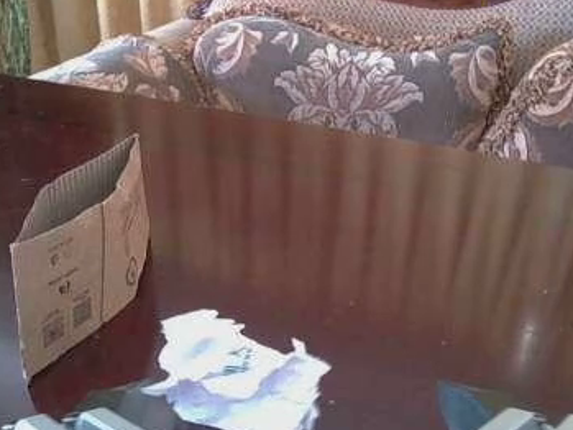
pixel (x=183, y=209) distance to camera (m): 0.358
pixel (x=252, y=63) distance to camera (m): 1.428
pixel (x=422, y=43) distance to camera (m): 1.380
